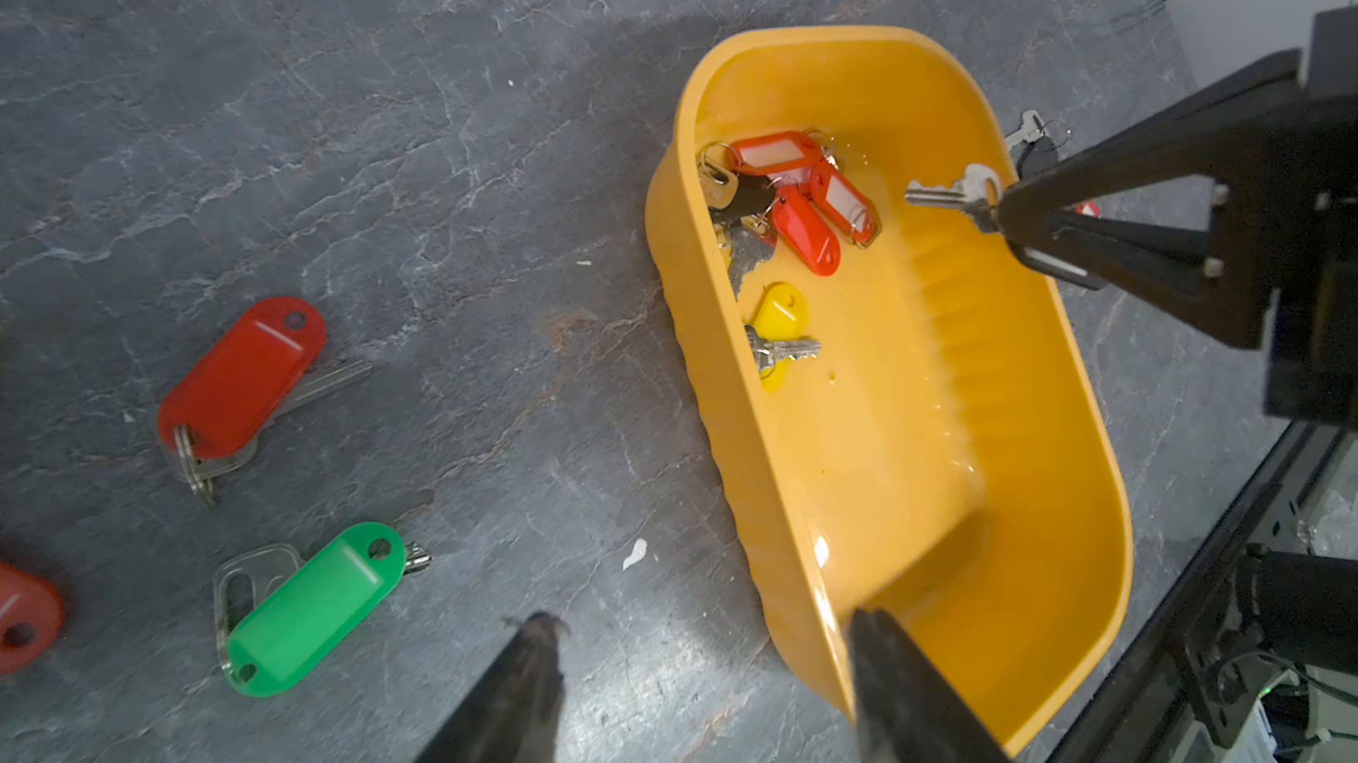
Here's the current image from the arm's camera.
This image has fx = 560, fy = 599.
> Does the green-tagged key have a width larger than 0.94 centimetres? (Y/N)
Y
